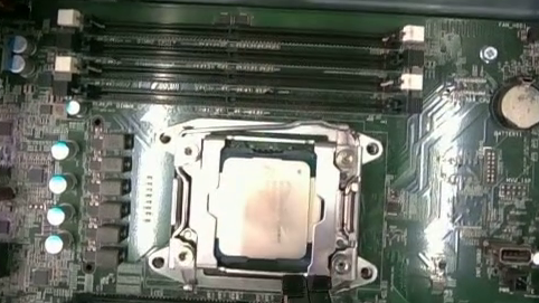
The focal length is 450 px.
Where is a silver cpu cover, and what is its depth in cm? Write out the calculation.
Location: (266, 192)
Opposite edges: (174, 201), (358, 209)
Size in the image = sqrt((358 - 174)^2 + (209 - 201)^2) = 184 px
Real size ≈ 8.1 cm
Depth = focal length * real size / size in the image = 450 * 8.1 / 184 = 19.8 cm
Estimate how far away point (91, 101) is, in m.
0.202
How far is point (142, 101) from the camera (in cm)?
20.2
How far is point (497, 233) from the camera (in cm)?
20.1
